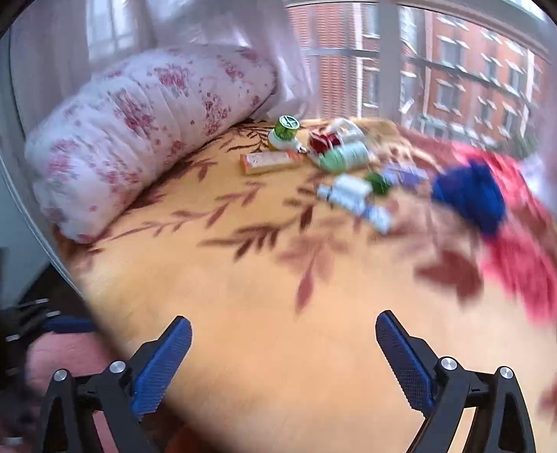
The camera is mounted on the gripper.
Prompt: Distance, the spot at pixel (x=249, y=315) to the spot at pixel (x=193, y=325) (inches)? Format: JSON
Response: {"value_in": 2.2}

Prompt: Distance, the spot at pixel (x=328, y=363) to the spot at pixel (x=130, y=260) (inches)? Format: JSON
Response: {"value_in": 10.9}

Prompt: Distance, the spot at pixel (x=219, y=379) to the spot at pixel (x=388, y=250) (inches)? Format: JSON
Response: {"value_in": 9.5}

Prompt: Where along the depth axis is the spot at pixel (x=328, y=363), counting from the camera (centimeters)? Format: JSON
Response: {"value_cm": 16.4}

